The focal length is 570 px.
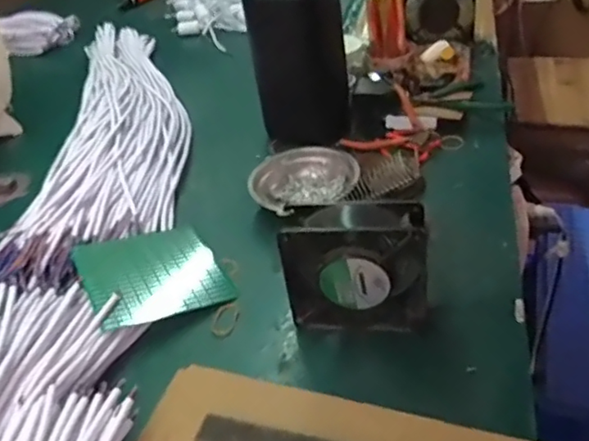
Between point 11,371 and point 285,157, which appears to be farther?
point 285,157

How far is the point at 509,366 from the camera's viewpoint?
0.471 meters

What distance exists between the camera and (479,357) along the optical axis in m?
0.484

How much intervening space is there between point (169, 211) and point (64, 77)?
0.693 m

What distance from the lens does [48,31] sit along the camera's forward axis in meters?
1.223

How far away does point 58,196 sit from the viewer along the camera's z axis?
694 millimetres

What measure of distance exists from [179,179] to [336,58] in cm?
26.9

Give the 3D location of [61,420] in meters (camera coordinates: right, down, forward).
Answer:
(-0.168, 0.144, 0.424)

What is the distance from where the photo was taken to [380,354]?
50.4cm

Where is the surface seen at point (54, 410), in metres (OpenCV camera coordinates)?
(-0.175, 0.138, 0.430)

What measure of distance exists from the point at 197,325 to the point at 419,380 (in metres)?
0.209

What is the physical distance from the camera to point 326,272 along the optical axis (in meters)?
0.485

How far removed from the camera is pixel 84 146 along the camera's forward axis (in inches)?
30.45

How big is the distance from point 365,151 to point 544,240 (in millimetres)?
250

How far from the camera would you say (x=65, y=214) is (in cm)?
65.9

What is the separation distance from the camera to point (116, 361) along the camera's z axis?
504mm

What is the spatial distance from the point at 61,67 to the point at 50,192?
0.643 meters

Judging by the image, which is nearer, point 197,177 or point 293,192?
point 293,192

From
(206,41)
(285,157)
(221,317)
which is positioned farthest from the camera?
(206,41)

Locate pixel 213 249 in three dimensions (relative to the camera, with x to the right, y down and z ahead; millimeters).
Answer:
(-89, 32, 634)

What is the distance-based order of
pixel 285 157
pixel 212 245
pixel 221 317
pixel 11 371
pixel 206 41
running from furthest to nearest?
pixel 206 41 → pixel 285 157 → pixel 212 245 → pixel 221 317 → pixel 11 371

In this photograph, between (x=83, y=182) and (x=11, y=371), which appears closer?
(x=11, y=371)

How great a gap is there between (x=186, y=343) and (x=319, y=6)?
0.429 m
